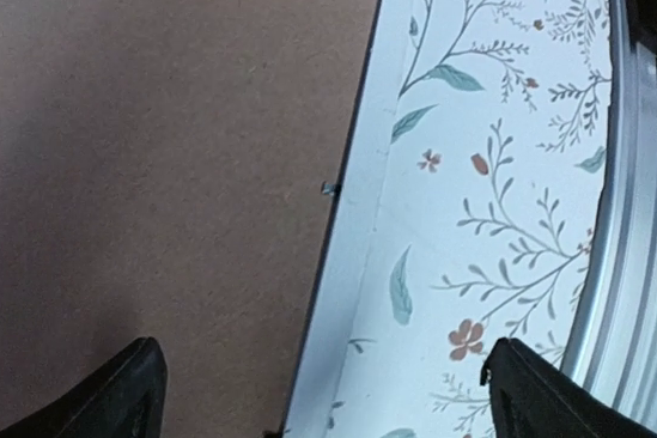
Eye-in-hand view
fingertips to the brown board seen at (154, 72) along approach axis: 107 mm
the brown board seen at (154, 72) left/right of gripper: left
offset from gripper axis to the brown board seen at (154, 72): left by 77 mm; up by 49 mm
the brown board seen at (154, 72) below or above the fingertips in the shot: above
